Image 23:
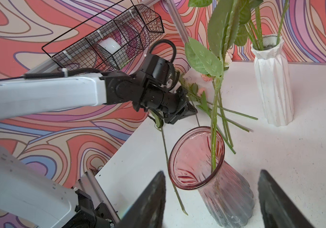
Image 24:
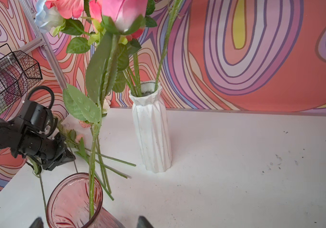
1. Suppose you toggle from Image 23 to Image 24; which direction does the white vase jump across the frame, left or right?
left
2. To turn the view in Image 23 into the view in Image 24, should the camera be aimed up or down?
up
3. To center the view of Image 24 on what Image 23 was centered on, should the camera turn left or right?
left
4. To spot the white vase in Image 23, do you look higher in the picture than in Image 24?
yes
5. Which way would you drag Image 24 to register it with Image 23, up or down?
up
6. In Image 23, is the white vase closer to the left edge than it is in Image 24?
no
